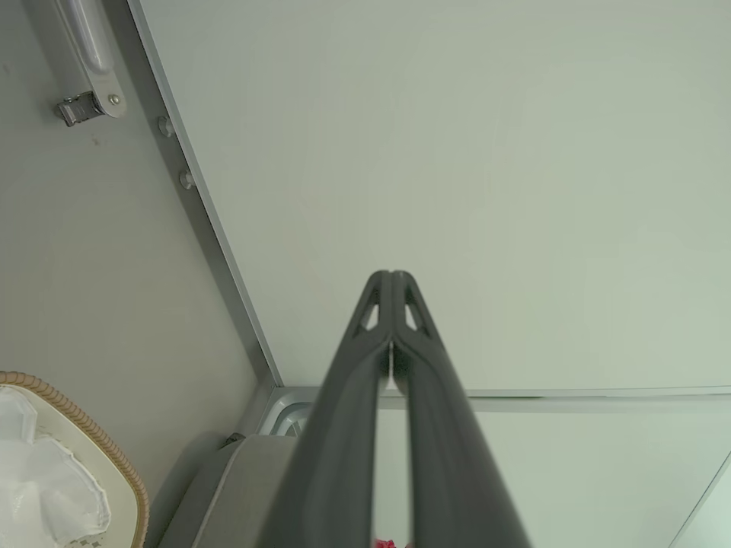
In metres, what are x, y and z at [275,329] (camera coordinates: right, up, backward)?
(-0.195, -0.121, -0.818)

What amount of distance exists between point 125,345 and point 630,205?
779 millimetres

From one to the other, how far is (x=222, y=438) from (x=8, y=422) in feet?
1.653

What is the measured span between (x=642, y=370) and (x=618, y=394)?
2.70 inches

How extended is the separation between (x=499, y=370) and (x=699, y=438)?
0.466 metres

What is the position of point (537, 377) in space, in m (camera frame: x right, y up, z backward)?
(0.373, -0.223, -0.792)

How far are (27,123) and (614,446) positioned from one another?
3.947ft

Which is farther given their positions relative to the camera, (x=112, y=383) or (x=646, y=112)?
(x=112, y=383)

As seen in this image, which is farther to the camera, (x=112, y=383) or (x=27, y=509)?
(x=112, y=383)

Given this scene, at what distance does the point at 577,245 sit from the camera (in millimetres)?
595

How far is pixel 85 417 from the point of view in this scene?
353 millimetres

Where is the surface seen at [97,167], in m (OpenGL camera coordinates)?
(-0.376, 0.150, -0.519)

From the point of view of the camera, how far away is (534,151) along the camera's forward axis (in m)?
0.518

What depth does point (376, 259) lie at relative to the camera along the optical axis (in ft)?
2.218

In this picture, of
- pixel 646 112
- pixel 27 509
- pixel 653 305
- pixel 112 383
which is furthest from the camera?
pixel 653 305

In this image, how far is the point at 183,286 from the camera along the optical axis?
26.81 inches

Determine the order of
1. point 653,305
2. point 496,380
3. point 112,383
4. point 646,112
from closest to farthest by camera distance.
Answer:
point 646,112 → point 112,383 → point 653,305 → point 496,380

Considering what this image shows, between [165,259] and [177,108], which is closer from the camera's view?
[177,108]

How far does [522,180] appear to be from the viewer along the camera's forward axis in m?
0.547

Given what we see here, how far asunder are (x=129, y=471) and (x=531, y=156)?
63.0 cm

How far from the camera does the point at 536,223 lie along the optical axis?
1.927ft

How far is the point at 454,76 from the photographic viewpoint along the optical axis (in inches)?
18.89

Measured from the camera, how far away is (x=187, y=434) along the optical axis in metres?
0.673
